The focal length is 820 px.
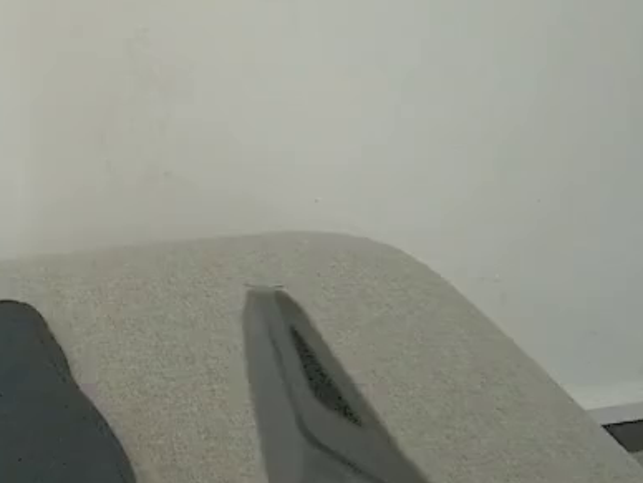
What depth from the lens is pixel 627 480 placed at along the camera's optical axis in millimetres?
376

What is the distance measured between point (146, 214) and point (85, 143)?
7.8 cm

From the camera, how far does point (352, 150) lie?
0.655m

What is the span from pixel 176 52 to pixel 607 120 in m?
0.352

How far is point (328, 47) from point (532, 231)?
0.843 feet

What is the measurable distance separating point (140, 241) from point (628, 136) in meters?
0.399

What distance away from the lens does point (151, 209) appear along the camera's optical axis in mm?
621

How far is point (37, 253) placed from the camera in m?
0.604

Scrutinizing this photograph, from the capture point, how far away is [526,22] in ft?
2.129

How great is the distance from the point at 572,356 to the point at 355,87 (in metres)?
0.366

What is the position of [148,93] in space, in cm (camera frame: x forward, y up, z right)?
(57.4, 10.5, -12.2)

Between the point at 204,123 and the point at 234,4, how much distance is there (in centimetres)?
8.9

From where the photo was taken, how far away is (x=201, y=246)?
20.34 inches

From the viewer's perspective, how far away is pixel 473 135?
684 mm

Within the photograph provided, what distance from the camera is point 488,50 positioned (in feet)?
2.133

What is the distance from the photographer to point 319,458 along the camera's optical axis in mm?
87

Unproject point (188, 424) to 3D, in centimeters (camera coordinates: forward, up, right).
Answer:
(34.4, -7.7, -5.6)

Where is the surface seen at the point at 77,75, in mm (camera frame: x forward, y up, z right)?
(546, 115, -167)
